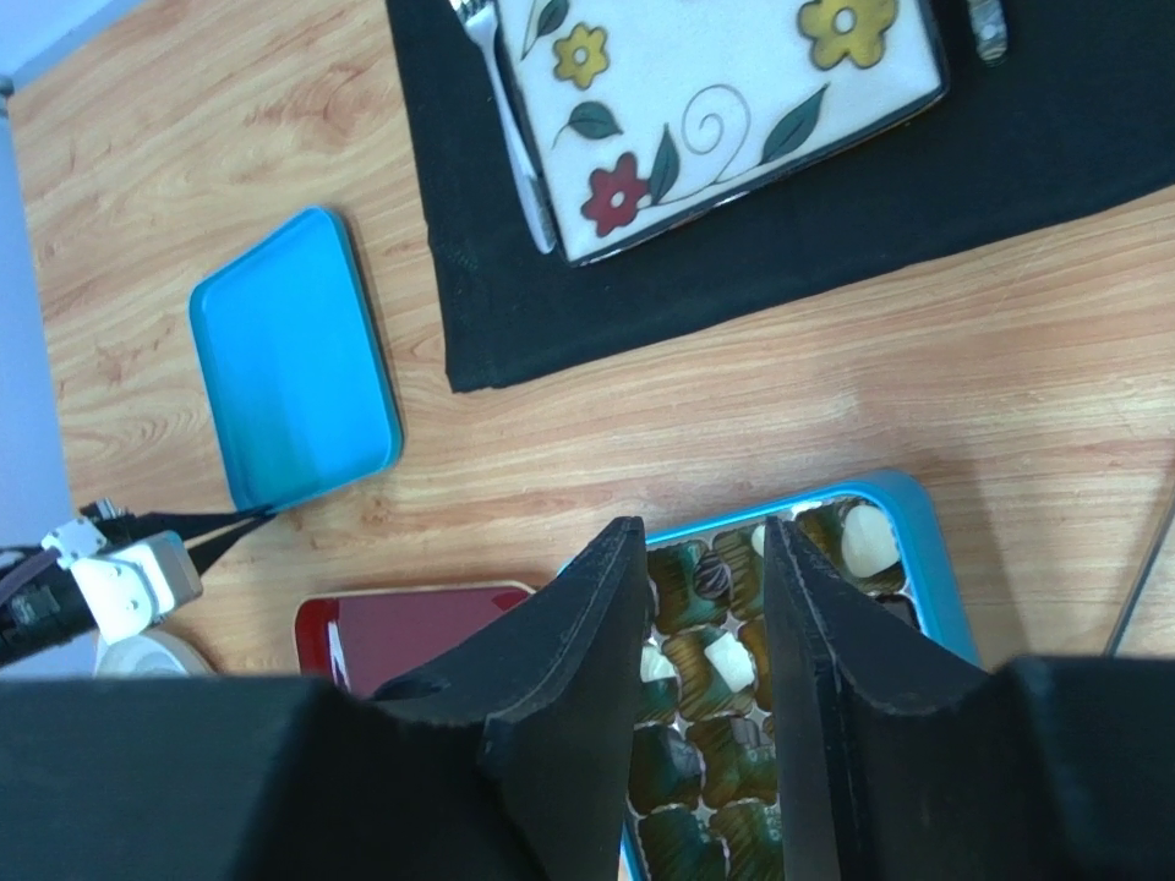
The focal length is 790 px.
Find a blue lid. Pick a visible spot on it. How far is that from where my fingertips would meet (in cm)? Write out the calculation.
Where the fingertips would meet: at (700, 528), depth ~ 14.9 cm
Blue lid: at (307, 430), depth ~ 56.2 cm
Ahead = object depth - fingertip depth = 56.2 - 14.9 = 41.3 cm
Right of the fingertips ~ -28.2 cm
Down from the fingertips ~ -2.2 cm
Total distance = sqrt(ahead**2 + right**2 + down**2) = sqrt(41.3**2 + (-28.2)**2 + (-2.2)**2) = 50.1 cm
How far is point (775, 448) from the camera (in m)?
0.40
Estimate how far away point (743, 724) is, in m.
0.38
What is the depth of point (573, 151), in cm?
41.9
